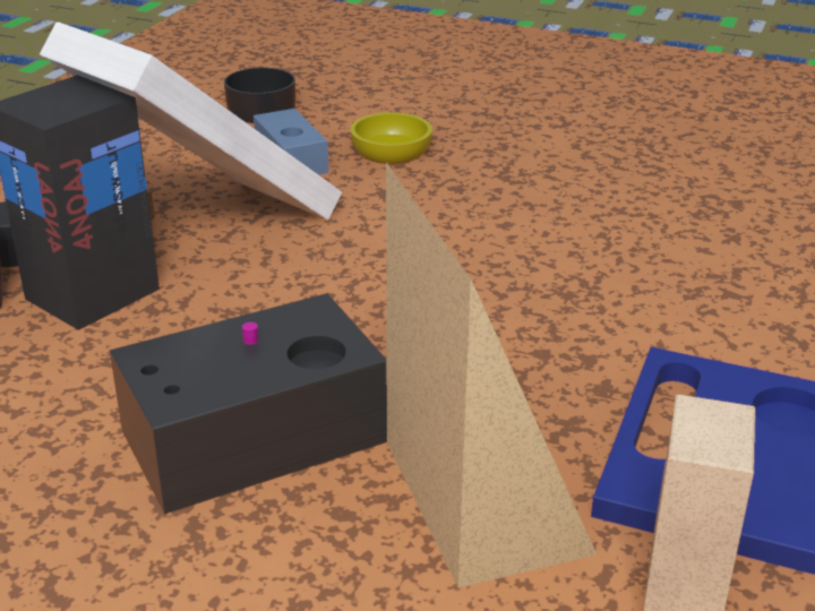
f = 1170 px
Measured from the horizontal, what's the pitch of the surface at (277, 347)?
Roughly 0°.
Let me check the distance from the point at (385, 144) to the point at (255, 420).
Roughly 0.33m.
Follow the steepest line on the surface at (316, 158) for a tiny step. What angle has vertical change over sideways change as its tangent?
Roughly 90°.
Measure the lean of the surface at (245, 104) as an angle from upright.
Roughly 2°.
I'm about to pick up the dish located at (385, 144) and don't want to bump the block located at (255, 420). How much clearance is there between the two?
Roughly 0.24m.
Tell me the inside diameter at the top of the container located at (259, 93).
Roughly 0.05m.
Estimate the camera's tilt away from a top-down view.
Roughly 58°.
